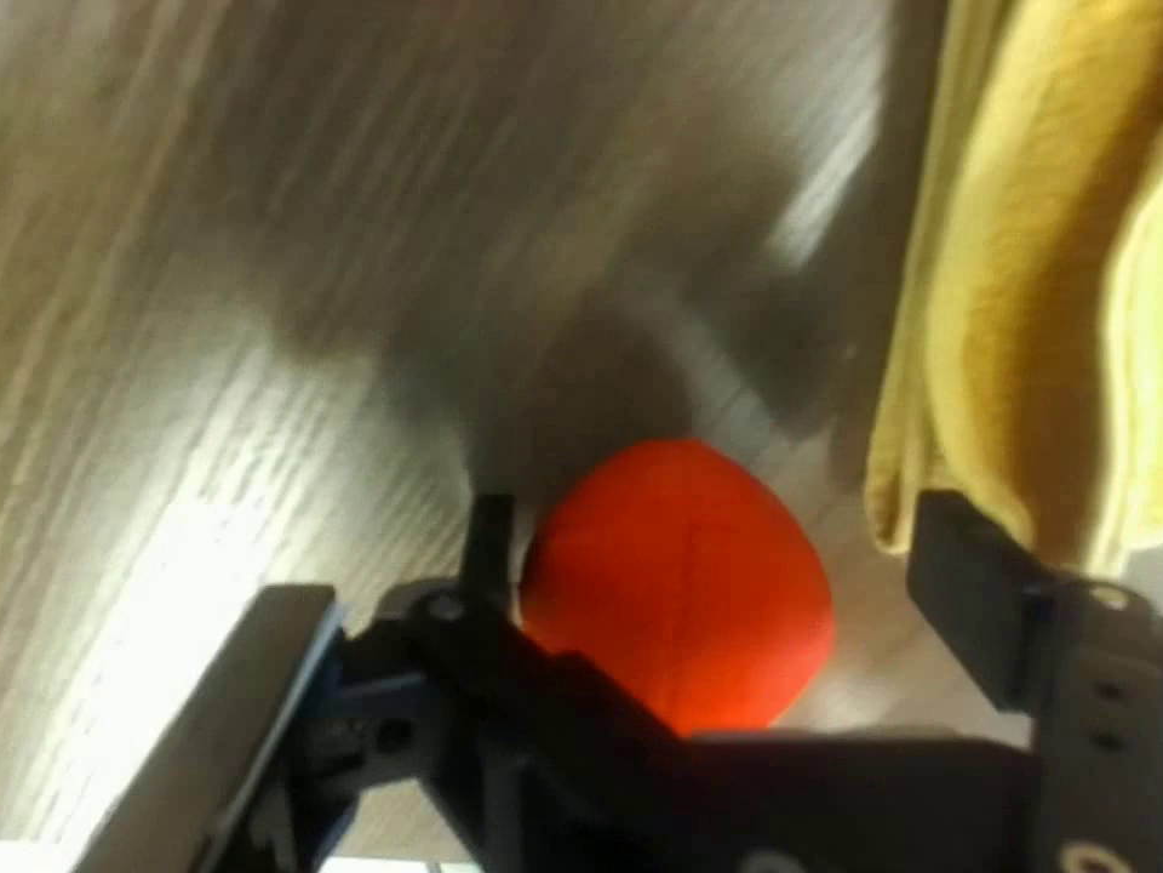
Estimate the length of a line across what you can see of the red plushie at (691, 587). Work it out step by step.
Real size ≈ 5.1 cm
Edge pixels: (557, 503), (821, 669)
Apparent size = √((821 - 557)² + (669 - 503)²) = 312 px
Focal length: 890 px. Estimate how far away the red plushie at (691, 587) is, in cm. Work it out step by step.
Distance from the camera = focal length × real size / apparent size = 890 × 5.1 / 312 = 14.5 cm
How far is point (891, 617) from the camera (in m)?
0.219
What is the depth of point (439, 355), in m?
0.139
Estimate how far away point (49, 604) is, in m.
0.155
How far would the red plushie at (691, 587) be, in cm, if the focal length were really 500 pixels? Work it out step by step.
Distance from the camera = focal length × real size / apparent size = 500 × 5.1 / 312 = 8.2 cm
